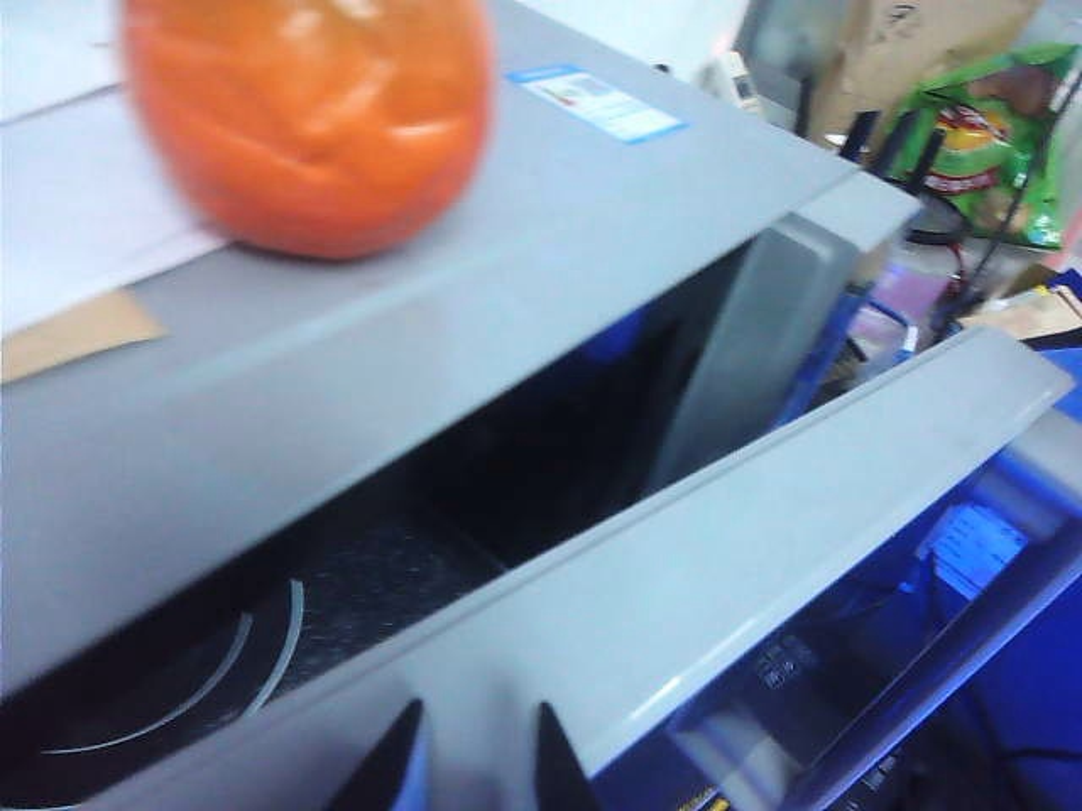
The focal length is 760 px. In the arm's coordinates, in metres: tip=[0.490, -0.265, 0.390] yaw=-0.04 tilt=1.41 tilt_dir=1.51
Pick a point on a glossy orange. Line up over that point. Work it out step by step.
Glossy orange: pixel (322, 125)
Going straight down, the gripper lands at: (469, 764)
Error right in the picture ≈ -0.042 m
Error up in the picture ≈ 0.089 m
Picture right, in the arm's axes = (cos(yaw), sin(yaw)) = (cos(-0.04), sin(-0.04)) = (0.999, -0.040)
Picture up, in the arm's axes = (-sin(yaw), cos(yaw)) = (0.040, 0.999)
Move = error right × picture right + error up × picture up = -0.042 × (0.999, -0.040) + 0.089 × (0.040, 0.999) = (-0.038, 0.091) m
New position = tip + move = (0.490, -0.265) + (-0.038, 0.091) = (0.452, -0.174) m
Length of the move = √((-0.038)² + 0.091²) = 0.099 m
Lined up before the move (within 0.02 m)? 0.099 ≥ 0.02, so no
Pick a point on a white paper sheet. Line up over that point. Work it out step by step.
White paper sheet: pixel (95, 220)
Going straight down, the gripper lands at: (469, 764)
Error right in the picture ≈ -0.094 m
Error up in the picture ≈ 0.105 m
Picture right, in the arm's axes = (cos(yaw), sin(yaw)) = (cos(-0.04), sin(-0.04)) = (0.999, -0.040)
Picture up, in the arm's axes = (-sin(yaw), cos(yaw)) = (0.040, 0.999)
Move = error right × picture right + error up × picture up = -0.094 × (0.999, -0.040) + 0.105 × (0.040, 0.999) = (-0.090, 0.109) m
New position = tip + move = (0.490, -0.265) + (-0.090, 0.109) = (0.400, -0.156) m
Length of the move = √((-0.090)² + 0.109²) = 0.141 m
Lined up before the move (within 0.02 m)? 0.141 ≥ 0.02, so no
